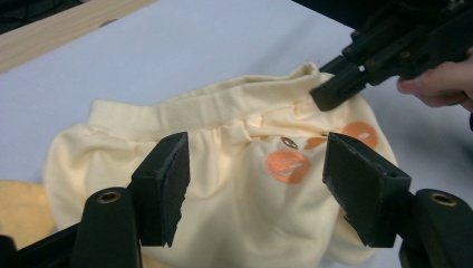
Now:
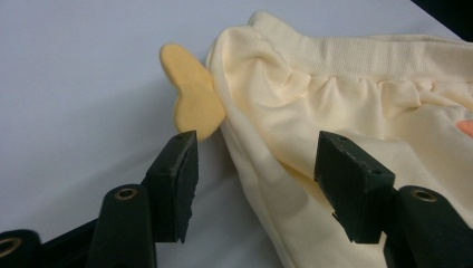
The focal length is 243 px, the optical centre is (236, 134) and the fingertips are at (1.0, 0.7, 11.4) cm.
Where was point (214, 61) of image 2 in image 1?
[46, 173]
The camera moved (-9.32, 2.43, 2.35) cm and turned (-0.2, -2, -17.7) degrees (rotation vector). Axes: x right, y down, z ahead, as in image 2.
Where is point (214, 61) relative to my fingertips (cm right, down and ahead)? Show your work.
Match in image 1: (46, 173)
Lens distortion: small
With the camera's turn undone = (46, 173) rotated by (0.2, 2, 17.7) degrees = (57, 114)
Shift in x = 57 − 214 = -157 px
Pixels from centre = 57 − 236 = -179 px
Depth = (focal length × move right − pixels from centre × move ahead) ÷ shift = (243 × (-9.32) − (-179) × 2.35) ÷ (-157) = (-2264.76 − (-420.65)) ÷ (-157) = -1844.11 ÷ (-157) = 11.7 cm
Right of the camera = (x − centre x) × depth ÷ focal length = (214 − 236) × 11.7 ÷ 243 = -1.1 cm
Down from the camera = (y − centre y) × depth ÷ focal length = (61 − 134) × 11.7 ÷ 243 = -3.5 cm
Offset = (right, down, depth) − fingertips = (-1.1, -3.5, 11.7) − (1.0, 0.7, 11.4) = (-2.1, -4.2, 0.3) cm
Is that point where the fingertips would close? no
